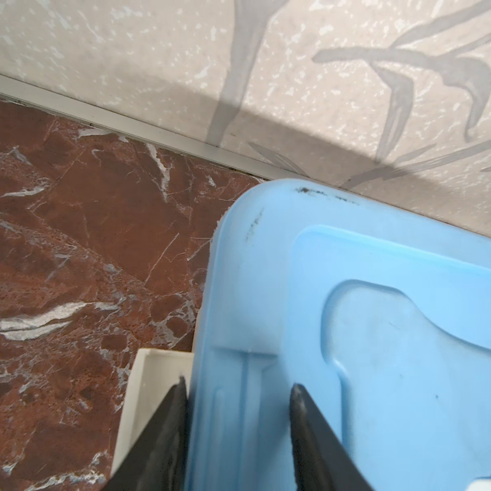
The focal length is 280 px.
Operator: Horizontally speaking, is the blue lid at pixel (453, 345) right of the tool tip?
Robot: Yes
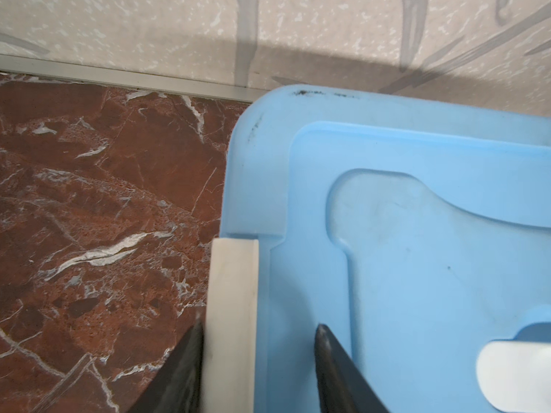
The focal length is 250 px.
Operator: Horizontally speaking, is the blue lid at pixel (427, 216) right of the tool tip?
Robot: Yes
